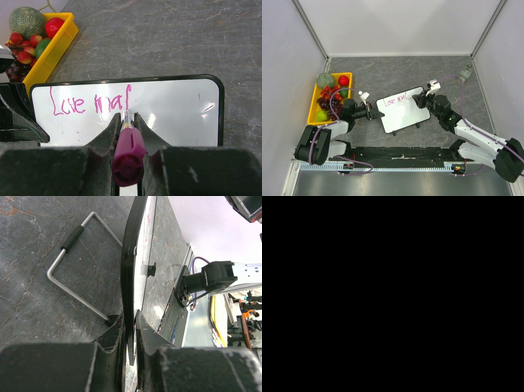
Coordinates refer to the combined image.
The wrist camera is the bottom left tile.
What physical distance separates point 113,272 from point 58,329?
0.442ft

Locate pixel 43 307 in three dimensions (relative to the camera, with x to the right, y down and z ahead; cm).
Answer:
(-9.8, 1.4, 17.3)

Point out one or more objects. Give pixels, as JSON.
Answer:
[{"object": "bent wire stand", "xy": [74, 295]}]

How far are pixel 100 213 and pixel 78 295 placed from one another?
161 mm

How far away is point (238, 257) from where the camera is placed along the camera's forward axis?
718 millimetres

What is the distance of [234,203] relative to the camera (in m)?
0.23

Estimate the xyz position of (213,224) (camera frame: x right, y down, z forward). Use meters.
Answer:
(0.337, -0.295, 0.667)

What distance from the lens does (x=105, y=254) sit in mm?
271

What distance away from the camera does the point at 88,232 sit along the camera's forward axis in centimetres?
24.9

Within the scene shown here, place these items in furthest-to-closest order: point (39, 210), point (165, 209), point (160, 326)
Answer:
point (165, 209)
point (160, 326)
point (39, 210)

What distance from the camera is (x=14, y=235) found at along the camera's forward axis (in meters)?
0.16

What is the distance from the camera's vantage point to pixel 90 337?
0.21m

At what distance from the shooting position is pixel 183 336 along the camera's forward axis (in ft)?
1.54

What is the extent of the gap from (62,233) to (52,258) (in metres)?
0.04

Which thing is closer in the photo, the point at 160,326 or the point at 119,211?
the point at 119,211

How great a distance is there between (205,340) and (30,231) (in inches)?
26.95

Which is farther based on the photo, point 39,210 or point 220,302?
point 220,302

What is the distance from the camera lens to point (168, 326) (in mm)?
412
